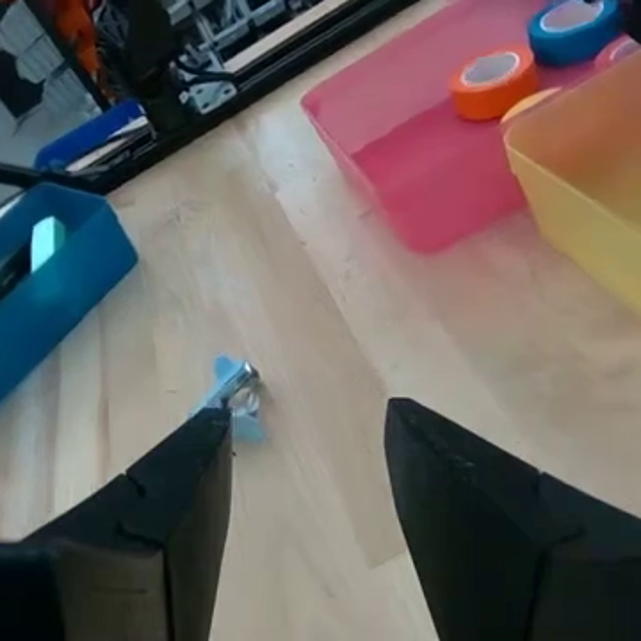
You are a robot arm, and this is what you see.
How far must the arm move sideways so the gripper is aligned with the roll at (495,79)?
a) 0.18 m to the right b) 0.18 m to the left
a
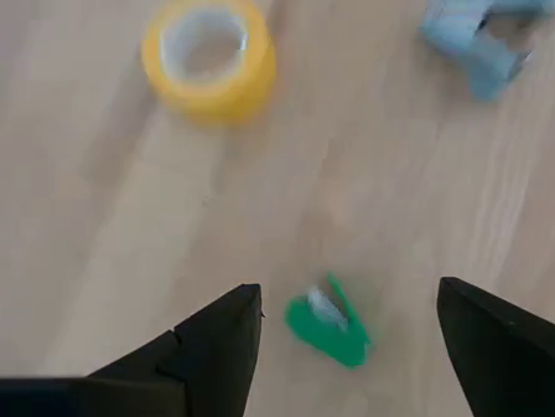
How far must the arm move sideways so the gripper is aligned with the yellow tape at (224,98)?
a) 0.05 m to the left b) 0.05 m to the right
a
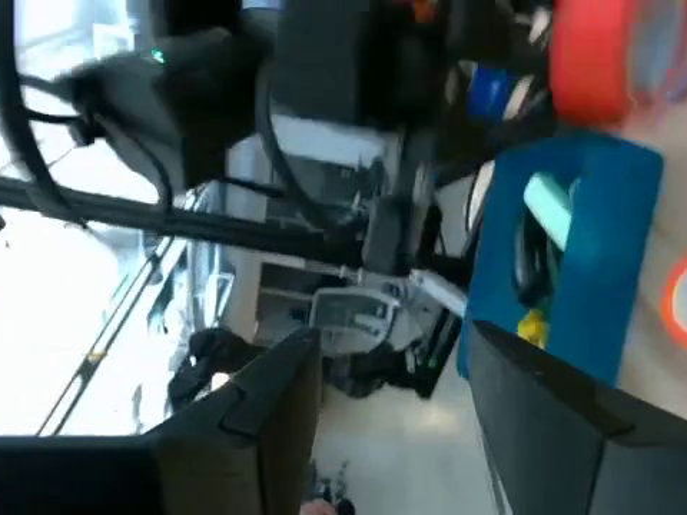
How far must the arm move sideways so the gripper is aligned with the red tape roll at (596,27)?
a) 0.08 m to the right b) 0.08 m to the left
a
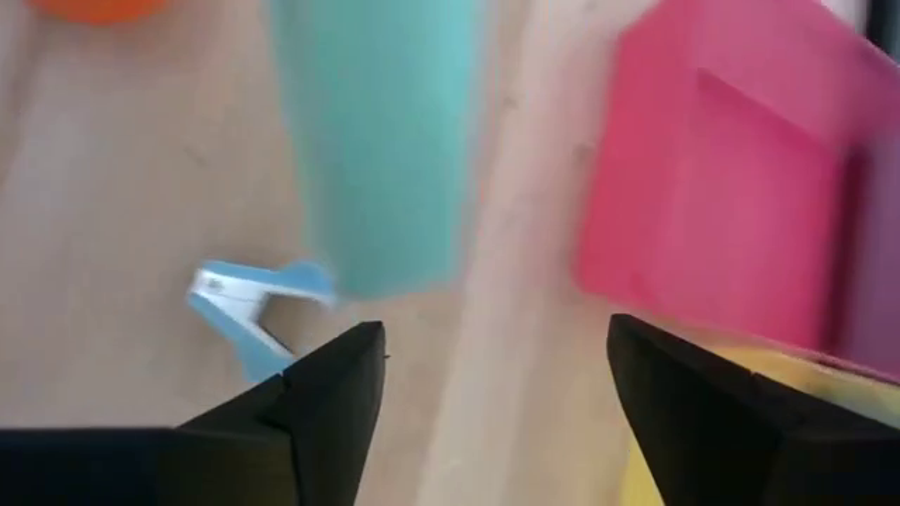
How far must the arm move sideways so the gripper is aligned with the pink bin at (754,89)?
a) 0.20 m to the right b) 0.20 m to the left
a
